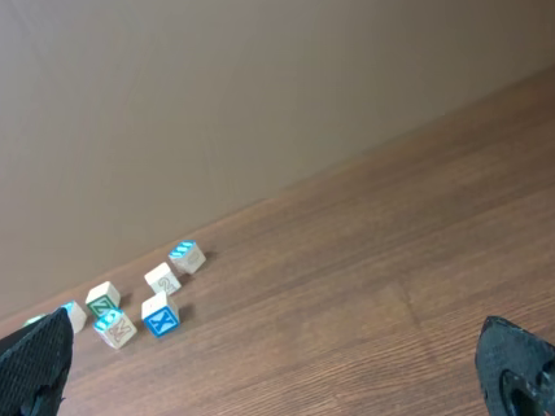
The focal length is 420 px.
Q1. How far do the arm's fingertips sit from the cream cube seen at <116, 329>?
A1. The Euclidean distance from the gripper fingertips to the cream cube seen at <116, 329> is 431 mm.

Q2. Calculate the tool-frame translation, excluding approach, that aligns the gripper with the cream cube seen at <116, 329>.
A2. To line the gripper up with the cream cube seen at <116, 329> in its own frame, it should move 179 mm left and 273 mm down.

